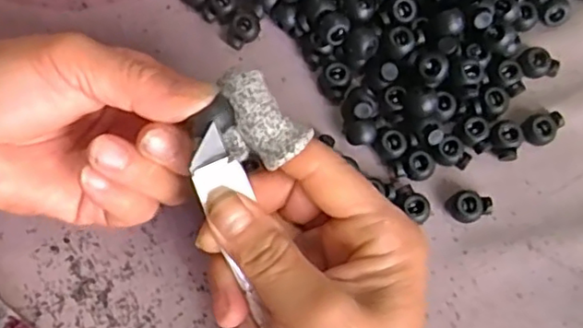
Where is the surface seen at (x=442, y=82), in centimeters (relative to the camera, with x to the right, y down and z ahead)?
(7.3, -4.0, 29.9)

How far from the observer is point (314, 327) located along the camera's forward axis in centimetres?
20.6

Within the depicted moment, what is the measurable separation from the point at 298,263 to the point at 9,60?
12.6 cm

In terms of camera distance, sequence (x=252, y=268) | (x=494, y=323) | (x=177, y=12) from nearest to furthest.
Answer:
(x=252, y=268)
(x=494, y=323)
(x=177, y=12)

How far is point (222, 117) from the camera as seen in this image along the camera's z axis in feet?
0.752

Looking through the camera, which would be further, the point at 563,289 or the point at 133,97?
the point at 563,289

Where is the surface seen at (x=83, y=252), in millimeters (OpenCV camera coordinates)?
(-100, 43, 295)

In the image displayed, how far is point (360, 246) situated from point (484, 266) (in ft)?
0.308

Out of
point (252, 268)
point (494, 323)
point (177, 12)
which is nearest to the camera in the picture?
point (252, 268)

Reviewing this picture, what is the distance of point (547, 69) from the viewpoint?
306mm

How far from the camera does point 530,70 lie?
12.12 inches

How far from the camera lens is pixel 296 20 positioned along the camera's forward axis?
0.311 m

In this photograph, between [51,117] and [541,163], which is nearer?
[51,117]

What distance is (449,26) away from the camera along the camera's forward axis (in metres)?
0.295

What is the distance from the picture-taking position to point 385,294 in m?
0.218

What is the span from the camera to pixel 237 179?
226 mm

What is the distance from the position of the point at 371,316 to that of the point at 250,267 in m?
0.045

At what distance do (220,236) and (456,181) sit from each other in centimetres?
13.5

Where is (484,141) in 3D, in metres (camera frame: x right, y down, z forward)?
(0.094, -0.011, 0.298)

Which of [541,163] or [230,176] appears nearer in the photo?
[230,176]

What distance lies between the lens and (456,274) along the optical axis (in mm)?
291

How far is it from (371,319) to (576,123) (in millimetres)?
167

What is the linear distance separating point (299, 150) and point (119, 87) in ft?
0.229
